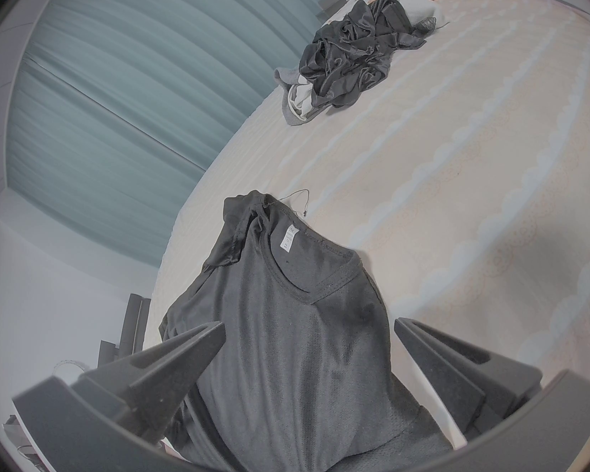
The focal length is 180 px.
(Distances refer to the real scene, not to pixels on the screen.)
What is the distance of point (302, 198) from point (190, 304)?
0.339 metres

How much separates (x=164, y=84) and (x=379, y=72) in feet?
5.055

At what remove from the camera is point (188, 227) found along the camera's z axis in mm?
764

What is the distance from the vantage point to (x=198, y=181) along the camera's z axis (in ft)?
5.130

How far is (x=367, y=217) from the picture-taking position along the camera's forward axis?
0.167 m

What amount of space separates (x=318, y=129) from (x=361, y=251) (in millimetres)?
255

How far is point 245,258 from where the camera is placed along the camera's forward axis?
0.268 m

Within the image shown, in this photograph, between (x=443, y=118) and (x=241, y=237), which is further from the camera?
(x=241, y=237)

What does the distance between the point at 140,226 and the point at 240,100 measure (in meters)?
1.691

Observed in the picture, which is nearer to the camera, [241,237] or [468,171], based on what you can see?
[468,171]

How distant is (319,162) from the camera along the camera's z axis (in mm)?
259

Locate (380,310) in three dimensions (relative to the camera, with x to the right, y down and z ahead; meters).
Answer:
(0.061, 0.054, 0.120)

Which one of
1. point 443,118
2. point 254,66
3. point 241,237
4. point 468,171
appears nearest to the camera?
point 468,171

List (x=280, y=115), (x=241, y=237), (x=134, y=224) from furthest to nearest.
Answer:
1. (x=134, y=224)
2. (x=280, y=115)
3. (x=241, y=237)

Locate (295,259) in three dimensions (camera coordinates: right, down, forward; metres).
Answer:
(0.001, 0.027, 0.209)

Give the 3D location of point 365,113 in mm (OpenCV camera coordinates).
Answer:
(103, -184, 233)

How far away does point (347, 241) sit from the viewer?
0.172 meters

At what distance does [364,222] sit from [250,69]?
151.4 centimetres

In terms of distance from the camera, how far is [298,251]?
0.688ft

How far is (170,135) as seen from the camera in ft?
3.996

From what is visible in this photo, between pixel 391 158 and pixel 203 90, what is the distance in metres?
1.533

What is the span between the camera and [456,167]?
118mm

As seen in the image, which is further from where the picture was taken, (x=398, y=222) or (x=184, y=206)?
(x=184, y=206)
